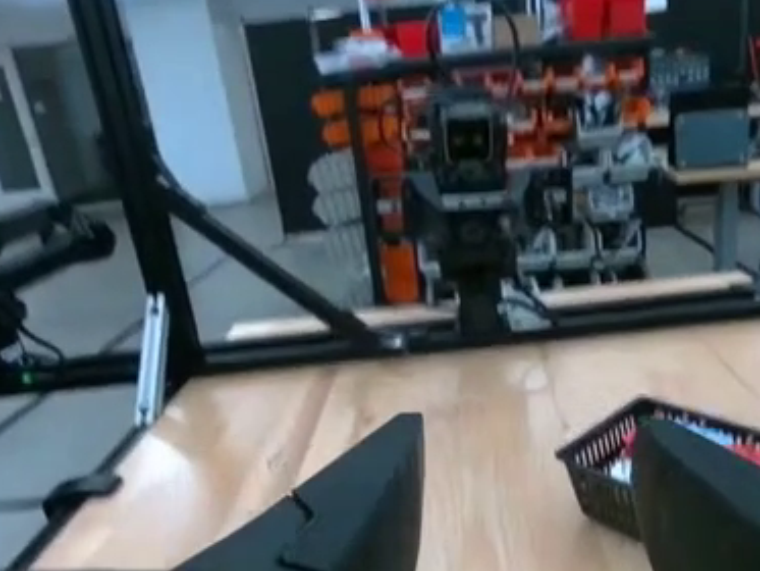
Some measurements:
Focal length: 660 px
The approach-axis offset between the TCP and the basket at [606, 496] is 29.0cm.
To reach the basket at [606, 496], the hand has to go right.
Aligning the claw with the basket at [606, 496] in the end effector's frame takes 9.0cm right and 21.5cm down.
